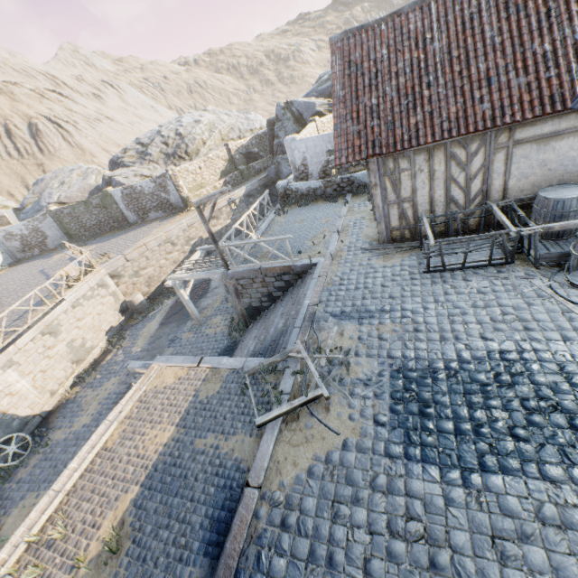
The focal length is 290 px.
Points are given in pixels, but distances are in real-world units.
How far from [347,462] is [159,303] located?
16.5 m

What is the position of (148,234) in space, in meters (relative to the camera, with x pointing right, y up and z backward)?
(-10.03, 3.90, -20.64)

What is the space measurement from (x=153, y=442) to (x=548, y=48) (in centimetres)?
1263

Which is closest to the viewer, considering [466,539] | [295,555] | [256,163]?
[466,539]

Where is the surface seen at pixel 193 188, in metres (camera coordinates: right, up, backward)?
(-7.81, 8.25, -23.69)

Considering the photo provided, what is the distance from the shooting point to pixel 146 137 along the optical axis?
105 ft

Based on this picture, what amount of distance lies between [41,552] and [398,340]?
7679mm

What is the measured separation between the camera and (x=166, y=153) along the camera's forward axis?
29016 mm

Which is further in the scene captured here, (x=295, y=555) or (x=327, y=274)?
(x=327, y=274)

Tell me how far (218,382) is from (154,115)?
90550mm

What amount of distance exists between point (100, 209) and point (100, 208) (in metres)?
0.08

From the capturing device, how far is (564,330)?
5.43 metres

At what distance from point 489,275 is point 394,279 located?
2.23 metres

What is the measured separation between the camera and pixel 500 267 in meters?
7.29

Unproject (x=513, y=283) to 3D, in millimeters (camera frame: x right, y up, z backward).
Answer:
(5193, 136, -6688)

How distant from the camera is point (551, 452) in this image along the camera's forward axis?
159 inches

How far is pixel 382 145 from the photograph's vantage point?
7984 mm

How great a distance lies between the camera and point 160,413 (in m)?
6.79

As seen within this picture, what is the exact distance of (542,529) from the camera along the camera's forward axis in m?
3.47

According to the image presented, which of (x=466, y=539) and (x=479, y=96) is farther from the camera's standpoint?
(x=479, y=96)

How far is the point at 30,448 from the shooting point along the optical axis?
455 inches

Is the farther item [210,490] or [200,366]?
[200,366]

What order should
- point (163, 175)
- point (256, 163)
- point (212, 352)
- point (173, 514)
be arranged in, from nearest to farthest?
point (173, 514) < point (212, 352) < point (163, 175) < point (256, 163)
